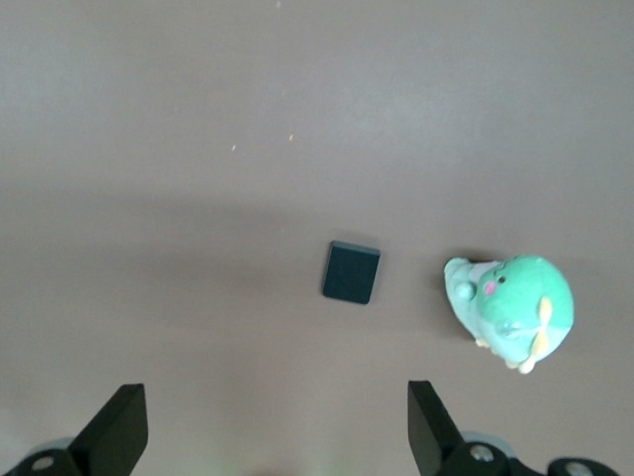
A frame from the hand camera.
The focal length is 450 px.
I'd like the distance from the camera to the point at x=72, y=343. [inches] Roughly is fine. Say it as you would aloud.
Twenty-eight inches
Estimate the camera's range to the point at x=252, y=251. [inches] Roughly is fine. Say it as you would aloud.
Twenty-six inches
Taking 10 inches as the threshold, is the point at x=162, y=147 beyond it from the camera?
Yes
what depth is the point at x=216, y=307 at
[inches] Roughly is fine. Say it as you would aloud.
Twenty-seven inches
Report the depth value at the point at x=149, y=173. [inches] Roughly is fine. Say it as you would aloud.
Twenty-five inches
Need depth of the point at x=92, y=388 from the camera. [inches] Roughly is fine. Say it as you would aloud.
Twenty-eight inches
